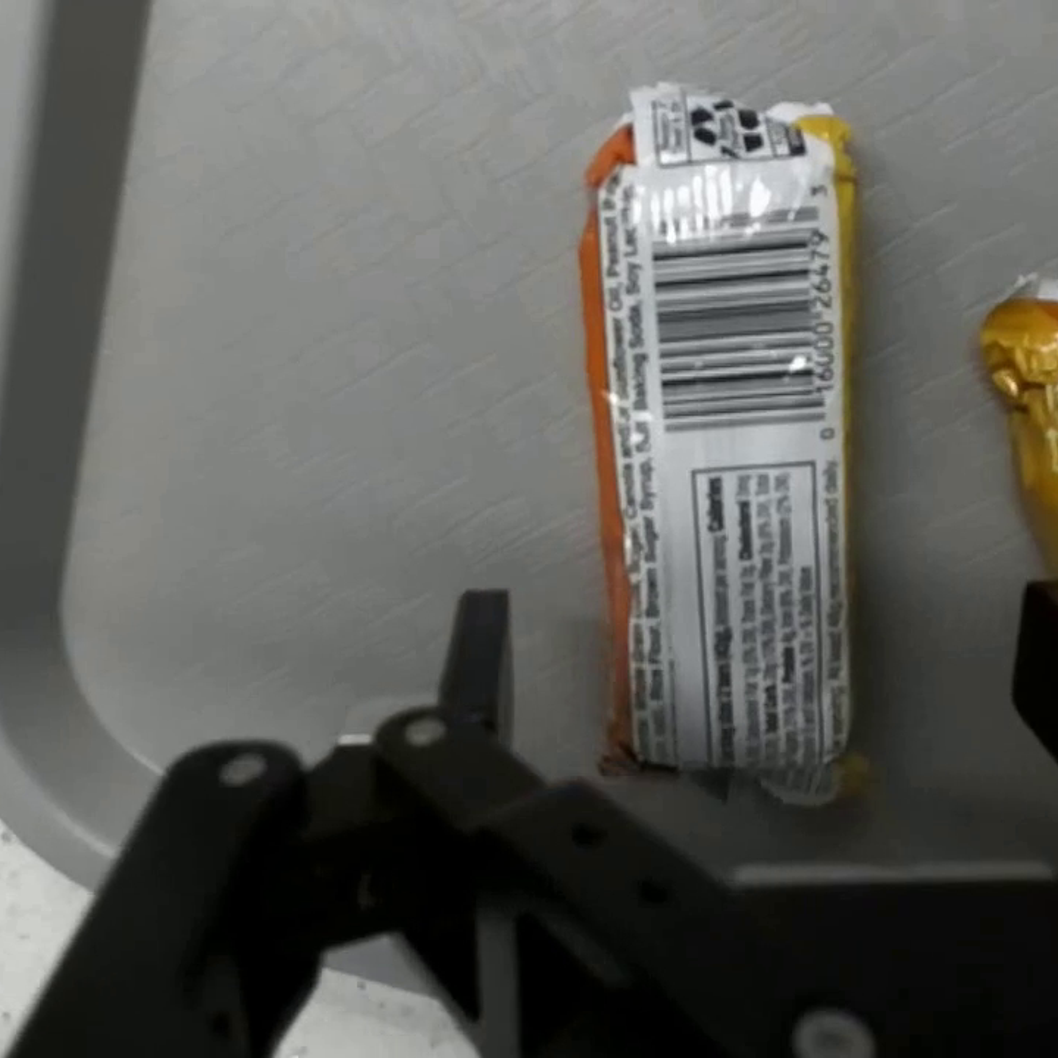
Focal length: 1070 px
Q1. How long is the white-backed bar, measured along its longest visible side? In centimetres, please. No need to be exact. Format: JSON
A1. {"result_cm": 11}

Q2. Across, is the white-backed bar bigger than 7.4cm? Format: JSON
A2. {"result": false}

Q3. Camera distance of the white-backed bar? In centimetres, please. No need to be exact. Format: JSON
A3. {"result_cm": 16}

